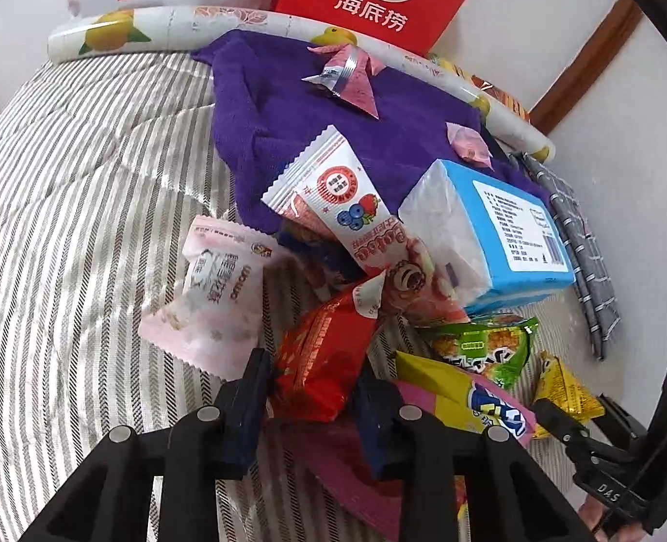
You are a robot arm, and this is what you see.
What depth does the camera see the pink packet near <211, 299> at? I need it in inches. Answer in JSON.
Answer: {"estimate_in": 4.5}
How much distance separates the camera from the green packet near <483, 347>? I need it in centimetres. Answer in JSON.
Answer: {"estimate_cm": 14.4}
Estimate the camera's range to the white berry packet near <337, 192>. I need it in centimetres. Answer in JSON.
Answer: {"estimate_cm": 10.4}
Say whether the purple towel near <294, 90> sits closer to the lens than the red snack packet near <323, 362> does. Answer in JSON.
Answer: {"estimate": false}
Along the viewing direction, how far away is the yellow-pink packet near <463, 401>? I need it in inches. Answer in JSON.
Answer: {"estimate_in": 4.0}
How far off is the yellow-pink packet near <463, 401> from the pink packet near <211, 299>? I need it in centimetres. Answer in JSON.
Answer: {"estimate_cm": 11.0}
